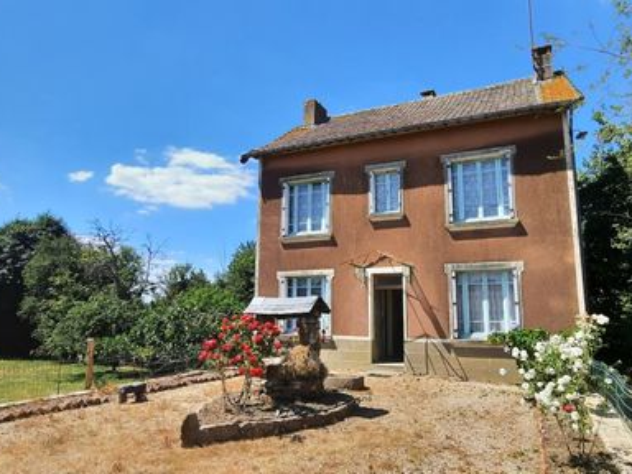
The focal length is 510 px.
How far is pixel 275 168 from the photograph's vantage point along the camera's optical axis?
654 inches

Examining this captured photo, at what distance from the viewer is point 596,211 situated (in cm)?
1581

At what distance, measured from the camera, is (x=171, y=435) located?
7998 mm

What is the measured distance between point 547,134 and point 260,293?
31.3ft

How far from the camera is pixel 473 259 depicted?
43.0ft

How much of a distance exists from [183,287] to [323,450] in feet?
70.8

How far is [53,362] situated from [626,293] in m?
25.1

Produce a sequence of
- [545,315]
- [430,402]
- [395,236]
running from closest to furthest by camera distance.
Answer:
[430,402], [545,315], [395,236]

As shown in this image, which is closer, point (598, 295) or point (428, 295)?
point (428, 295)

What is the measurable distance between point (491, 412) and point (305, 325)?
3.76 metres

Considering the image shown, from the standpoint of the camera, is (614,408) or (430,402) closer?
(614,408)

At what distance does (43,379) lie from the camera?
17.1 meters

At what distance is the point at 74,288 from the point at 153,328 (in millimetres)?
9530

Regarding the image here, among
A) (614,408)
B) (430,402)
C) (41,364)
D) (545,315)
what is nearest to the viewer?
(614,408)

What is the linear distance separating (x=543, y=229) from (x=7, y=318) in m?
29.5

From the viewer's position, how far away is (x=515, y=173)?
507 inches

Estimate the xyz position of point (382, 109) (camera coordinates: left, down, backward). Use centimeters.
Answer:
(-240, -453, -1791)

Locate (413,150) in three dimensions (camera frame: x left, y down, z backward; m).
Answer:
(-2.83, -2.48, -14.42)

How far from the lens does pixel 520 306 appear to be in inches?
484

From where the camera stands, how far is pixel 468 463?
631 centimetres

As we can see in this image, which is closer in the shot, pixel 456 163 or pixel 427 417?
pixel 427 417

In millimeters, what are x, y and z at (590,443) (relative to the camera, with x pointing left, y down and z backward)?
(-3704, 2786, -6648)

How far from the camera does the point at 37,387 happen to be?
14444mm
